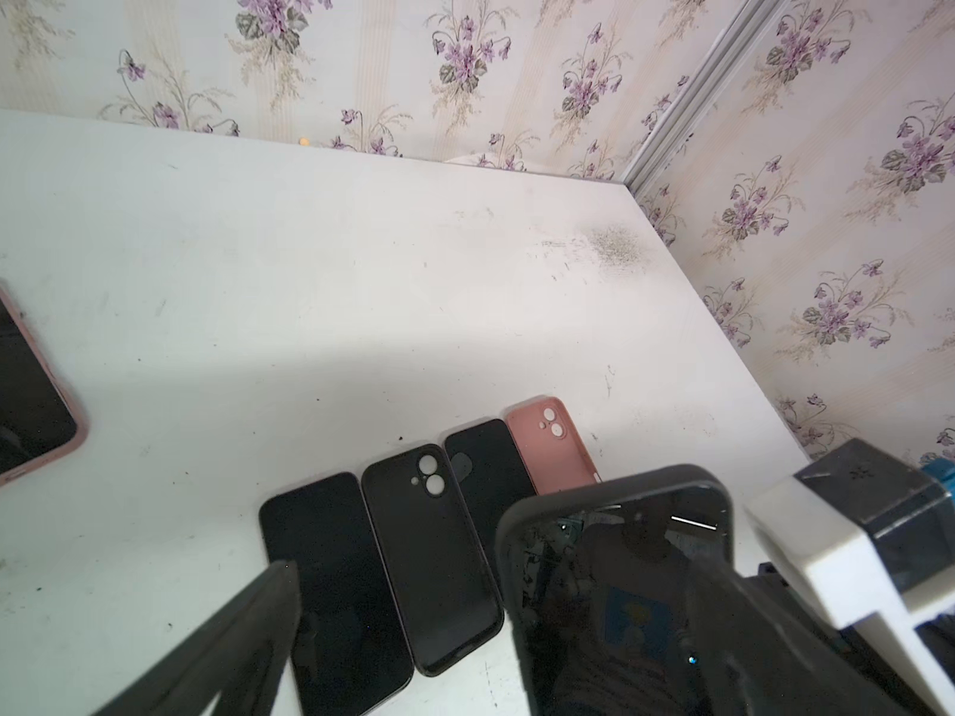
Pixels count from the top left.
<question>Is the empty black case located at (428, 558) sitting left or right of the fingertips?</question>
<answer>left</answer>
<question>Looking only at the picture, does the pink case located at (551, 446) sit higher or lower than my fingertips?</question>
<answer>Higher</answer>
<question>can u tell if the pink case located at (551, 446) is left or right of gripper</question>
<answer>right</answer>
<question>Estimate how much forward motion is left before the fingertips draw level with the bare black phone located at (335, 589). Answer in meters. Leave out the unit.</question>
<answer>0.123</answer>
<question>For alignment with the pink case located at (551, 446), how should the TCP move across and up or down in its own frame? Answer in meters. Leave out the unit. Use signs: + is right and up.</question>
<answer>[0.057, -0.186]</answer>
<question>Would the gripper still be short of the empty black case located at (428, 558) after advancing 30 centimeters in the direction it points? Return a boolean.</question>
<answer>False</answer>
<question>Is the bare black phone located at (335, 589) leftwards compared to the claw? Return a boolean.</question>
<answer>True</answer>
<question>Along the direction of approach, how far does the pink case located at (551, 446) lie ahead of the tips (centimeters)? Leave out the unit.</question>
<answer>27.5</answer>
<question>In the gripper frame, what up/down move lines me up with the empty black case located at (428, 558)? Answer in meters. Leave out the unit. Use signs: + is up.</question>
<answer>-0.195</answer>
